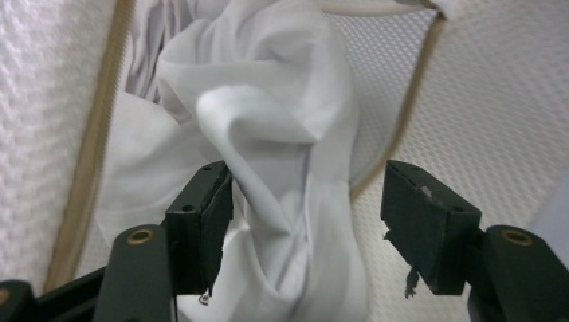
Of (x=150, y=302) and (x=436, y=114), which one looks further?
(x=436, y=114)

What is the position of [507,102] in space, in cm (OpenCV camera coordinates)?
(11.9, -3.1, 15.3)

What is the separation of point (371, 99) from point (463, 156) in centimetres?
6.5

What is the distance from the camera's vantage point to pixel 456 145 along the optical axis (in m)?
0.164

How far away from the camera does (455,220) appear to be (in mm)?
68

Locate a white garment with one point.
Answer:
[269, 121]

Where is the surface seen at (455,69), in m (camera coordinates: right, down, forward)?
(0.098, -0.053, 0.165)

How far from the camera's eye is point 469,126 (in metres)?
0.162

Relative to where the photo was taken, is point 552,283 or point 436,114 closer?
point 552,283

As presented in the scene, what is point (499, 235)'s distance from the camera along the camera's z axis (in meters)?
0.063

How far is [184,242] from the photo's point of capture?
71mm

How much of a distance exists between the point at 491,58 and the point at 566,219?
9.0cm

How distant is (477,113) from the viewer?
0.160 m

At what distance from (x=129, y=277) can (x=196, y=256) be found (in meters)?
0.018

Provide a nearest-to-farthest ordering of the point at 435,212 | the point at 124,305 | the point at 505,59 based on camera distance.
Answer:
the point at 124,305
the point at 435,212
the point at 505,59

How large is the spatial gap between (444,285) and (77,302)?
8.4 cm

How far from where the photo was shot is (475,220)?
0.068m

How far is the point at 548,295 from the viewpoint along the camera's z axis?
1.94 inches
